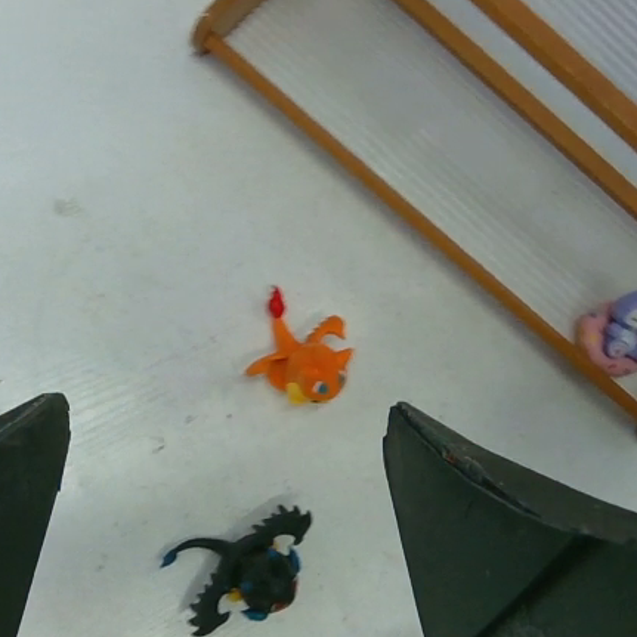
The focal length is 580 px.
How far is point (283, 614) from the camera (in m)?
0.38
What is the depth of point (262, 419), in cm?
40.1
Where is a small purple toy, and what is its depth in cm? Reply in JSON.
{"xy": [620, 334], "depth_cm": 45.5}
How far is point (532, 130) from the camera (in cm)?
51.5
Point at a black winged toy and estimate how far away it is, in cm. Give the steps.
Location: (254, 574)
Edges: (236, 539), (265, 618)
Apparent size = sqrt((265 - 236)**2 + (618 - 539)**2) = 84 px
Actual size ~ 5.1 cm
Depth = focal length * actual size / apparent size = 580 * 5.1 / 84 = 35.2 cm
